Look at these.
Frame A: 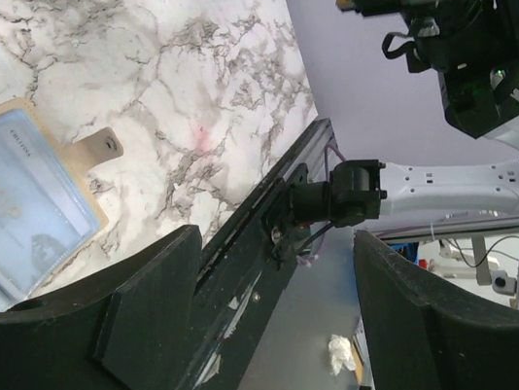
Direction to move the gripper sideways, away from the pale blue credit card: right.
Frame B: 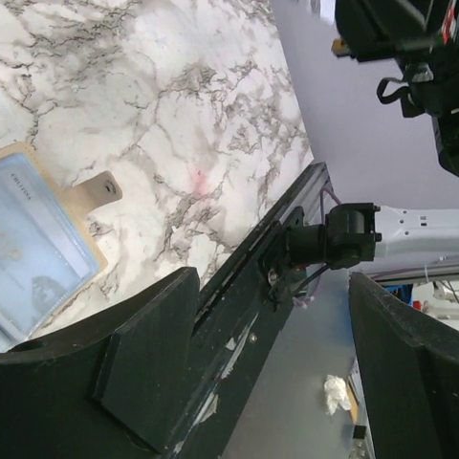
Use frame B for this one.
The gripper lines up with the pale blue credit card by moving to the left.
